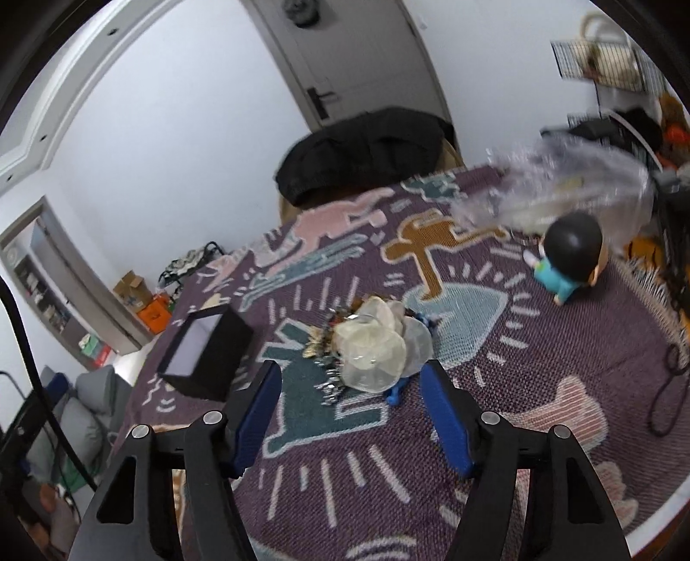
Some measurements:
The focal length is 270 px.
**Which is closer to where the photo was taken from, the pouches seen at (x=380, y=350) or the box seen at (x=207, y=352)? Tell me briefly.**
Closer: the pouches

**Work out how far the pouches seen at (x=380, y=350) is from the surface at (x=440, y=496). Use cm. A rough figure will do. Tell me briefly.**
Best guess: 13 centimetres.

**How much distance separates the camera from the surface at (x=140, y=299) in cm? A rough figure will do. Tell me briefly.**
Looks like 202 centimetres.

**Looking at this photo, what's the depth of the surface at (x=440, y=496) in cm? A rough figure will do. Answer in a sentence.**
It's roughly 14 centimetres from the lens.

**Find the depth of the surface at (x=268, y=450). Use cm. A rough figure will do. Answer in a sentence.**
It's about 22 centimetres away.

